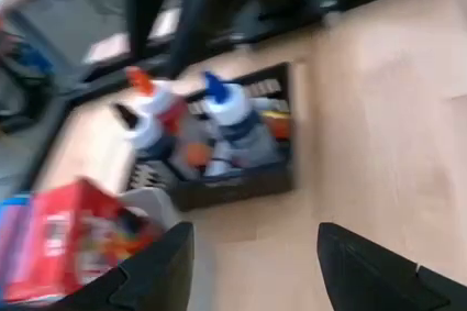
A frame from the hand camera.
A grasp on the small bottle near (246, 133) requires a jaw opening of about 27 mm.
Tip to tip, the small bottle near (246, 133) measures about 78 mm.
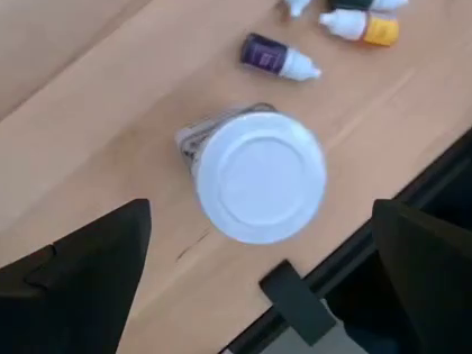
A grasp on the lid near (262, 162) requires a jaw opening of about 47 mm.
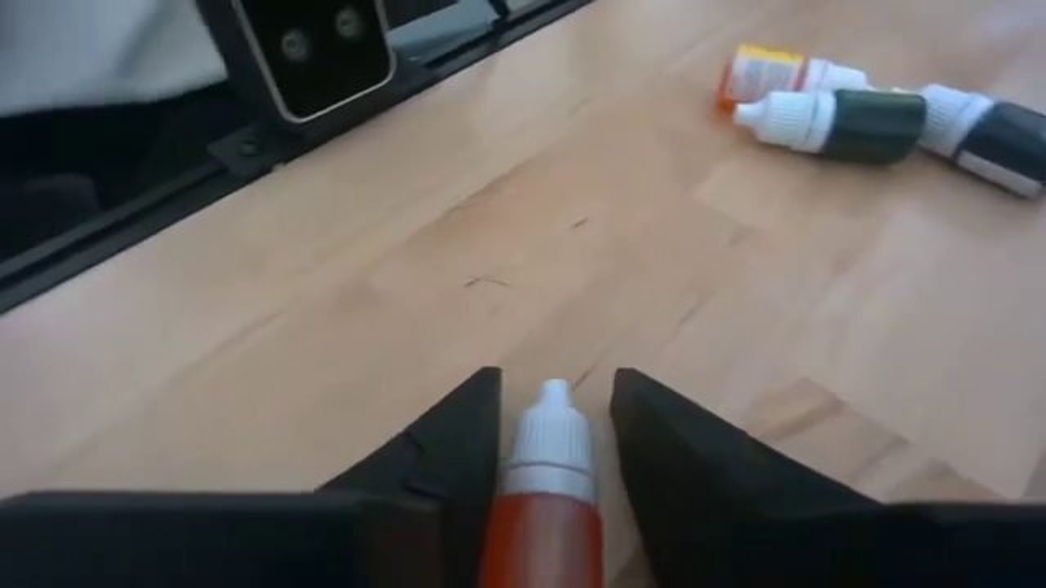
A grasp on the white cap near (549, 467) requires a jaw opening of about 13 mm.
